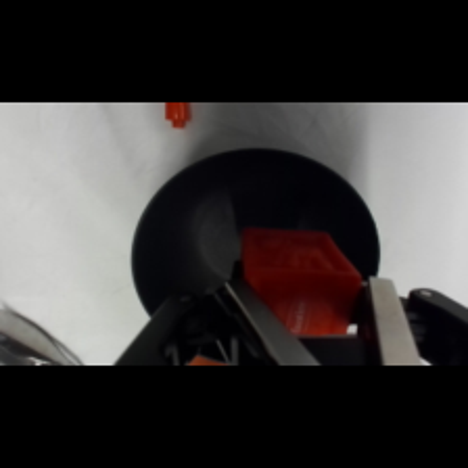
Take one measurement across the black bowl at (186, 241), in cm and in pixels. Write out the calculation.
Physical size ≈ 15.6 cm
Edges: (134, 242), (365, 203)
Apparent size = sqrt((365 - 134)^2 + (242 - 203)^2) = 234 px
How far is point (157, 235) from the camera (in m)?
0.192
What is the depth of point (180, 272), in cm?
22.6
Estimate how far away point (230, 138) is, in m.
0.206
